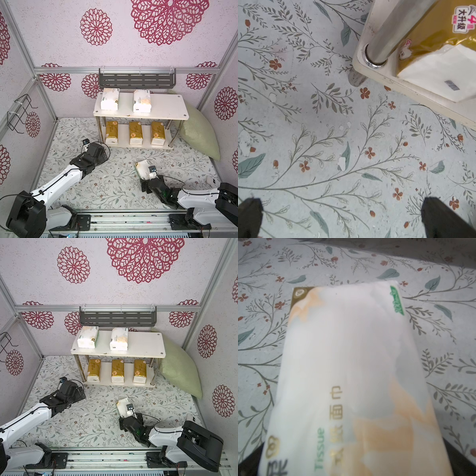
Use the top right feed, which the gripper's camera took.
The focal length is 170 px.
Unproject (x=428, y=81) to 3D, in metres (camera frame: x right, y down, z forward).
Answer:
(0.073, -0.037, 0.184)

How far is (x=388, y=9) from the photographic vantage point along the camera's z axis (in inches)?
8.17

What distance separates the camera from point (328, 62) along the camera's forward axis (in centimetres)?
23.9

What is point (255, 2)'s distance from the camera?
220mm

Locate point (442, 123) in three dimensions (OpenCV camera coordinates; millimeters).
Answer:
(132, 5, 284)

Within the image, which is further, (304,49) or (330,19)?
(330,19)

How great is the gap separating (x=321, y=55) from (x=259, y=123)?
4.50 inches

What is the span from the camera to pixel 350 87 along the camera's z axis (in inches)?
9.61

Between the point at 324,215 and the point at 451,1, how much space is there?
0.233 m

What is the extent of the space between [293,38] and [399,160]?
0.214 metres

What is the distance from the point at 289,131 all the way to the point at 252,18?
14.9 cm

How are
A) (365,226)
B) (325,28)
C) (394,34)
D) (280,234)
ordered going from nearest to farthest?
(394,34), (280,234), (365,226), (325,28)

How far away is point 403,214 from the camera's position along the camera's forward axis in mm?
236

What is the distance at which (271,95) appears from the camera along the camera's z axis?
8.16 inches

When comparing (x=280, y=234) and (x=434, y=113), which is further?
(x=434, y=113)

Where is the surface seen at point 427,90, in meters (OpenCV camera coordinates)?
(0.079, -0.031, 0.203)

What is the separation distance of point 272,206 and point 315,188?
4.8 centimetres

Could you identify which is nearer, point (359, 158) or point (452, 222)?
point (452, 222)

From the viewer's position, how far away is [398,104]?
0.265m

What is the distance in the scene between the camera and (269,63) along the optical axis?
0.699ft

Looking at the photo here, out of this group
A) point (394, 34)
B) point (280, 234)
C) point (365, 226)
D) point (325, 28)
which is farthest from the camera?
point (325, 28)

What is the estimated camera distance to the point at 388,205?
0.231 meters

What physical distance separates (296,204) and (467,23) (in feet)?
0.740
